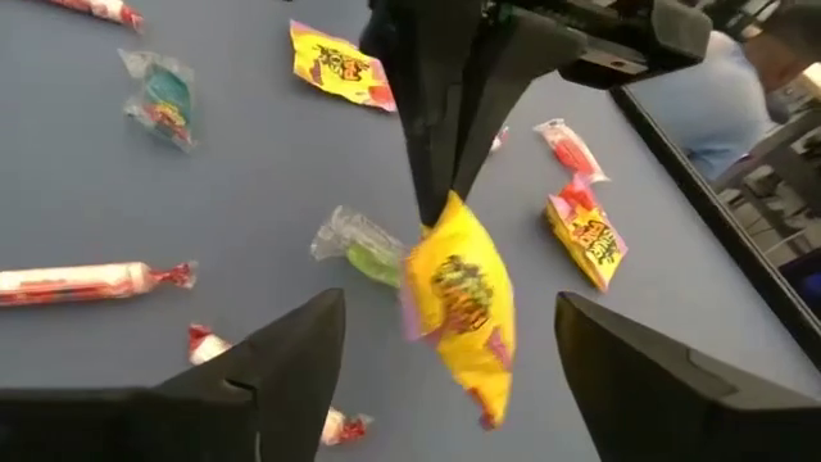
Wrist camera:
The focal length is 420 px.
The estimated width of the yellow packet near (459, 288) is 3.0 cm.
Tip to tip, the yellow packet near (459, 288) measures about 6.5 cm.
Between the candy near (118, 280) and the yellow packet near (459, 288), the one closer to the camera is the yellow packet.
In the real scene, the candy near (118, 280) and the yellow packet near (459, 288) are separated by 13.1 cm, point to point.
